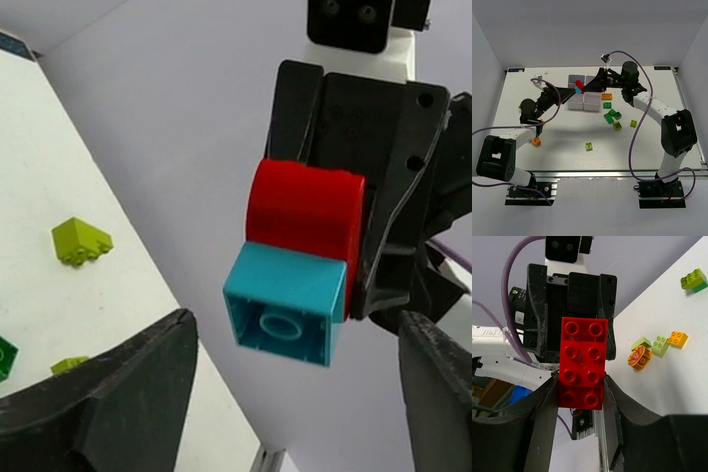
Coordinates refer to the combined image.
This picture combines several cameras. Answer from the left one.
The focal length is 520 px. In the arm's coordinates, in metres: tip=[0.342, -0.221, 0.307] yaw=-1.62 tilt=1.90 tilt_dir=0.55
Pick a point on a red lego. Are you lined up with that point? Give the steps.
Red lego: at (305, 211)
Going straight down, the gripper lands at: (296, 320)
Offset right in the picture: about -0.024 m
Offset up in the picture: about 0.005 m
Picture right, in the arm's axes = (cos(yaw), sin(yaw)) = (cos(-1.62), sin(-1.62)) = (-0.049, -0.999)
Picture up, in the arm's axes = (-sin(yaw), cos(yaw)) = (0.999, -0.049)
Move = offset right * picture right + offset up * picture up = -0.024 * (-0.049, -0.999) + 0.005 * (0.999, -0.049) = (0.006, 0.024) m
Goal = tip + move = (0.342, -0.221) + (0.006, 0.024) = (0.348, -0.197) m
Length of the move = sqrt(0.006^2 + 0.024^2) = 0.025 m
Lined up (within 0.02 m)? 0.025 >= 0.02, so no
